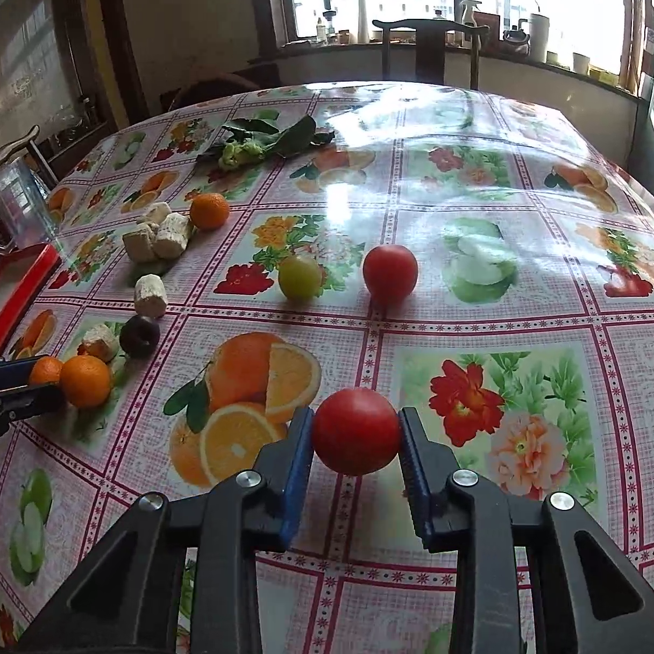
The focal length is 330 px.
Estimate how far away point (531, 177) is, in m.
0.256
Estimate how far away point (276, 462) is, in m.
0.083
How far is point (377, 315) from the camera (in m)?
0.183
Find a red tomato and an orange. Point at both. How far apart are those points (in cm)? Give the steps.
Red tomato: at (355, 425), depth: about 9.9 cm
Orange: at (86, 379), depth: about 14.1 cm
Gap across the image: about 15.1 cm
Depth gap = 14.1 - 9.9 = 4.2 cm
Straight-line distance = sqrt(gap across the image^2 + depth gap^2) = sqrt(15.1^2 + 4.2^2) = 15.7 cm
